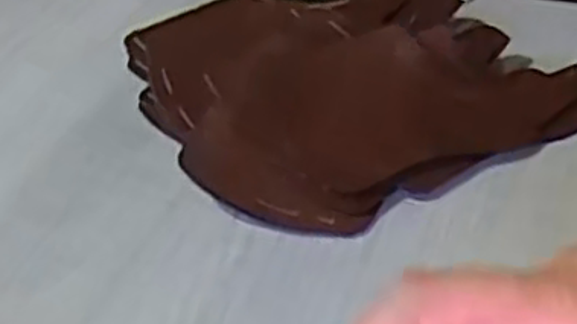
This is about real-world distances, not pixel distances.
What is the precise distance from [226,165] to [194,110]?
36 mm

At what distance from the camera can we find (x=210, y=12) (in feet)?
1.530

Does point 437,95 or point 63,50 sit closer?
point 437,95

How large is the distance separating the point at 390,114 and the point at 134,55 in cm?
13.5

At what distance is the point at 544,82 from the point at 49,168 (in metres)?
0.225

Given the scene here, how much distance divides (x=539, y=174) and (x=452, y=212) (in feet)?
0.132

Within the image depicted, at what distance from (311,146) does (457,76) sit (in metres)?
0.078

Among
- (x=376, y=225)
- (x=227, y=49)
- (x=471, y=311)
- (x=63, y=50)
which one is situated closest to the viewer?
(x=471, y=311)

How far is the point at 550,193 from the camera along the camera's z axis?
38.2cm

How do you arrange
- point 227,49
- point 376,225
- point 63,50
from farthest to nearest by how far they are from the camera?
1. point 63,50
2. point 227,49
3. point 376,225

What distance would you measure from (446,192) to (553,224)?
0.044 m

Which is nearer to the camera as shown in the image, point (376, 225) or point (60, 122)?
point (376, 225)

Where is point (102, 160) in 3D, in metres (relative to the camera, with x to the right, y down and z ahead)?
(-0.080, -0.001, 0.429)

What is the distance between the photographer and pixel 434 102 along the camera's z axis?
1.345 ft

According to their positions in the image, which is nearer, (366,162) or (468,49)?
(366,162)

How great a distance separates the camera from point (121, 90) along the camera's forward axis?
0.454 metres

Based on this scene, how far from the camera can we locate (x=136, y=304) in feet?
1.196

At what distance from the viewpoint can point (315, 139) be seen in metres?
0.391

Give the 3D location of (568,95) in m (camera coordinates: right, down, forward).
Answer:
(0.127, -0.030, 0.428)

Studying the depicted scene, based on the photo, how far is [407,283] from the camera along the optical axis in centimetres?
21.4

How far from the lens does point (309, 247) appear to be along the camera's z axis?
1.233 ft

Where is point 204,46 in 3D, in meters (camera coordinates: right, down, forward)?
(-0.037, -0.052, 0.431)

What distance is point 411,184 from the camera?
38.9 centimetres
